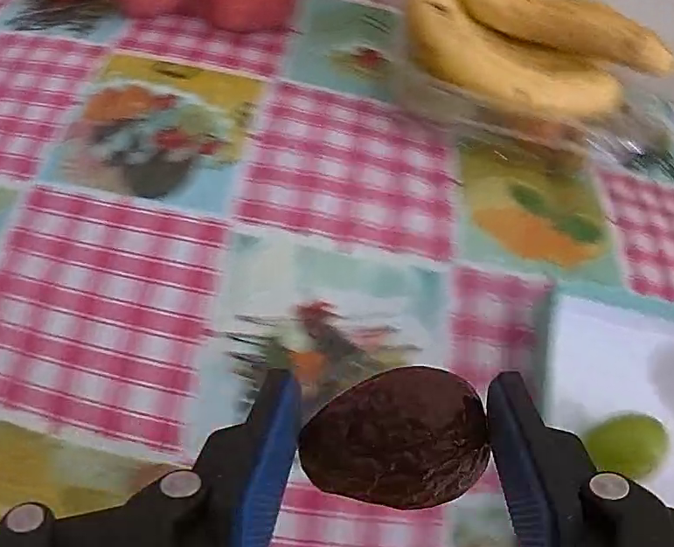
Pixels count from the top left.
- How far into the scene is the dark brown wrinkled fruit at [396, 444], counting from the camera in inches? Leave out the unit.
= 4.3
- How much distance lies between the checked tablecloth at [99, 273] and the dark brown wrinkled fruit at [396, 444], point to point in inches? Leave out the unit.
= 7.9
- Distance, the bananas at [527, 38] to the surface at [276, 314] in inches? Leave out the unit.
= 9.4
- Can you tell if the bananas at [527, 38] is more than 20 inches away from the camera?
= nope
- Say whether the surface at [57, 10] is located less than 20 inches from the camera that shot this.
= yep
